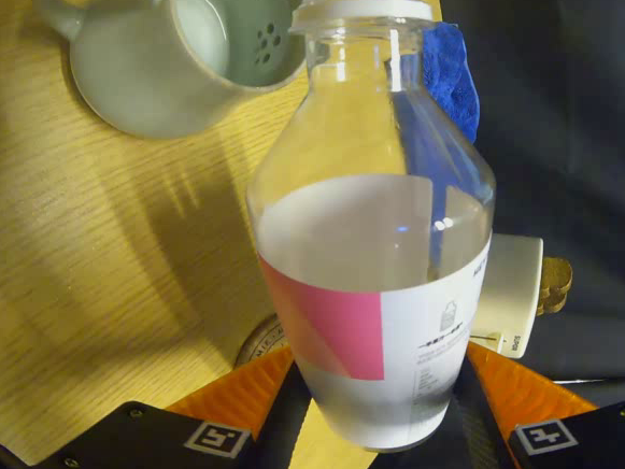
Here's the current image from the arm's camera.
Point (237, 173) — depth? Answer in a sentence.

It's about 8.3 inches away.

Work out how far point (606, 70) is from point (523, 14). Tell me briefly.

5.4 inches

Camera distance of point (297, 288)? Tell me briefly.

Estimated at 3.0 inches.

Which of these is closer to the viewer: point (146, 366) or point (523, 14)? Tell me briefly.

Point (146, 366), by the look of it.

